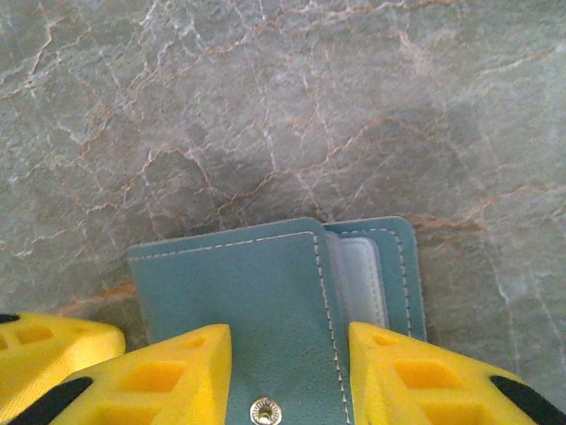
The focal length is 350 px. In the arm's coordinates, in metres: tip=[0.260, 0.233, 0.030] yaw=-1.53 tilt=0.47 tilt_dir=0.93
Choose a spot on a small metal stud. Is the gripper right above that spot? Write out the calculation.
Small metal stud: at (266, 412)
Where the gripper would land: (287, 339)
Error right in the picture ~ -0.006 m
Error up in the picture ~ -0.023 m
Picture right, in the arm's axes = (cos(yaw), sin(yaw)) = (cos(-1.53), sin(-1.53)) = (0.041, -0.999)
Picture up, in the arm's axes = (-sin(yaw), cos(yaw)) = (0.999, 0.041)
Move = error right * picture right + error up * picture up = -0.006 * (0.041, -0.999) + (-0.023) * (0.999, 0.041) = (-0.023, 0.005) m
Goal = tip + move = (0.260, 0.233) + (-0.023, 0.005) = (0.237, 0.238) m
Length of the move = sqrt((-0.023)**2 + 0.005**2) = 0.024 m
Lined up (within 0.02 m)? 0.024 >= 0.02, so no
